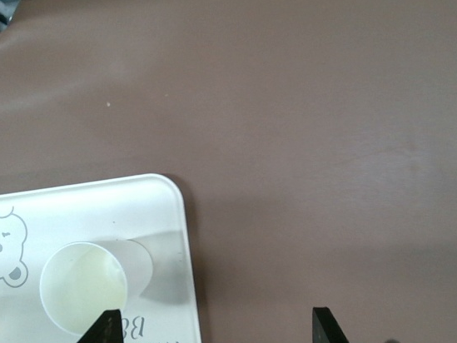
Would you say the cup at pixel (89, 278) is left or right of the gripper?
left
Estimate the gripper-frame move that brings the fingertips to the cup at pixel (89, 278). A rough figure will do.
0.15 m left / 0.05 m down / 0.18 m forward
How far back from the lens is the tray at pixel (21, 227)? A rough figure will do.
0.36 m
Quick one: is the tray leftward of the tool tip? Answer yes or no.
yes
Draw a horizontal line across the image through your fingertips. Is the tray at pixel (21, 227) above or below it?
above
